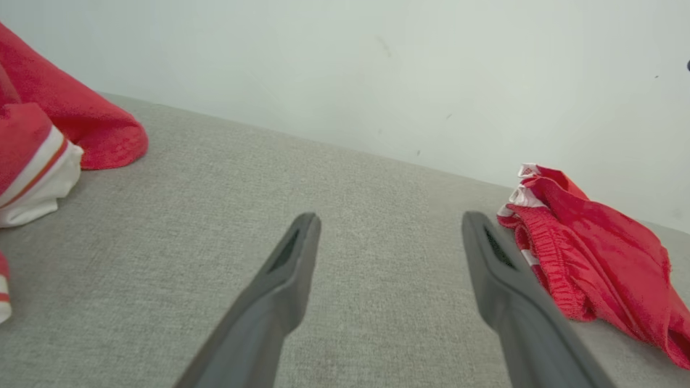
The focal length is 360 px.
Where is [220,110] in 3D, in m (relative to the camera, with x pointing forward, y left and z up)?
(0.646, 0.215, 0.146)

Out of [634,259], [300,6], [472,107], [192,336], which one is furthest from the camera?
[472,107]

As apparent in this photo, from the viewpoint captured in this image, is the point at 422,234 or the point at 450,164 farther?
the point at 450,164

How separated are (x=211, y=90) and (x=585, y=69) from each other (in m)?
0.681

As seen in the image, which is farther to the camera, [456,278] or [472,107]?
[472,107]

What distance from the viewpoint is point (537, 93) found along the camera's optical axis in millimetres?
640

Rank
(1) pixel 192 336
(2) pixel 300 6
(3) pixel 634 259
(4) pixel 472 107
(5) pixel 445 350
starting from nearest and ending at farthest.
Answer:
1. (1) pixel 192 336
2. (5) pixel 445 350
3. (3) pixel 634 259
4. (2) pixel 300 6
5. (4) pixel 472 107

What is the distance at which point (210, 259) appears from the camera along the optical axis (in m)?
0.216

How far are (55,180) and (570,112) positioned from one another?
30.66 inches

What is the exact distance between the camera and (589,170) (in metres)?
0.738

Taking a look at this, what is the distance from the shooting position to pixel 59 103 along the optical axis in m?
0.237

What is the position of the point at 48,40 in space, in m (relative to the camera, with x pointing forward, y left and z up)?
(0.580, 0.462, 0.239)

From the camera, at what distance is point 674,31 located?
57.8 cm

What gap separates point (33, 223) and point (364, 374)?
202mm

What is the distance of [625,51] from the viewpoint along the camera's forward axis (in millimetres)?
599

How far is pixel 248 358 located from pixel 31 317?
0.162m

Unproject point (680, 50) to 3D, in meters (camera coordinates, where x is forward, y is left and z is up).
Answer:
(0.595, -0.645, 0.279)

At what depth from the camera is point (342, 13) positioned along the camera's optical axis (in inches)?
22.19

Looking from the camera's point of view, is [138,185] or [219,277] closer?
[219,277]

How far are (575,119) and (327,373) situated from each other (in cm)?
72.7

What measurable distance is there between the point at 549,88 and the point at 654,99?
24.3cm

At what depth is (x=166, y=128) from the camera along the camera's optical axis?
33.8 cm

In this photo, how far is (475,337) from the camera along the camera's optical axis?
0.211 meters
